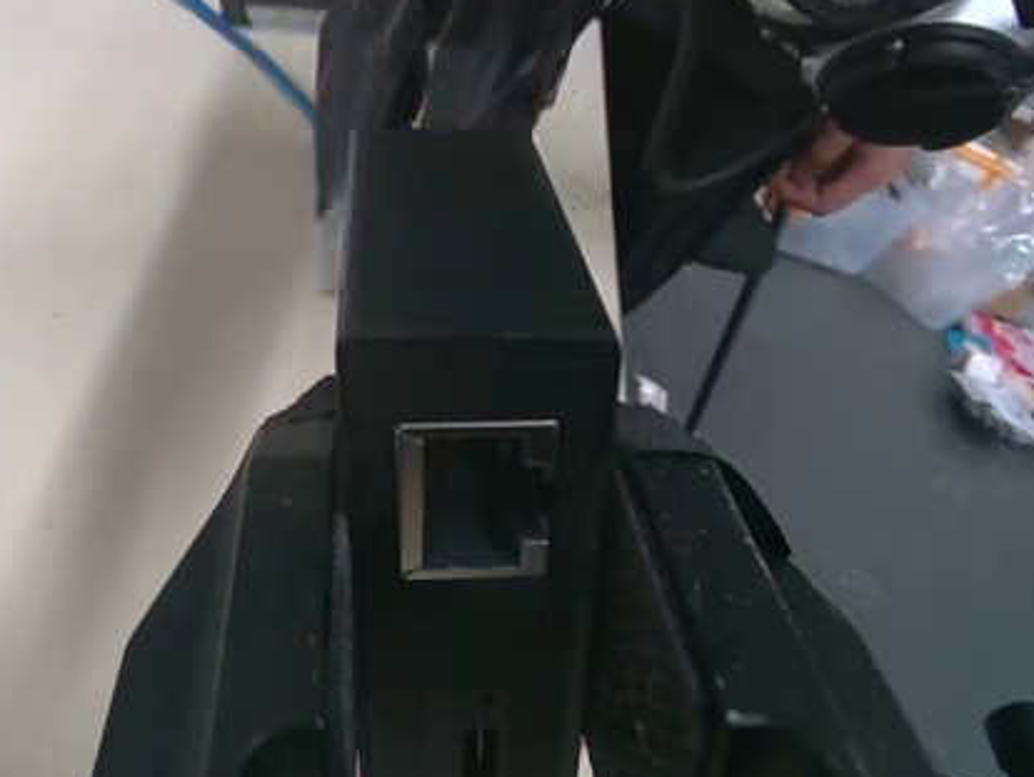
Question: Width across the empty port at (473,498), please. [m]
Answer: 0.011 m

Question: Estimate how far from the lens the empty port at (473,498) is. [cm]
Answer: 7.3 cm

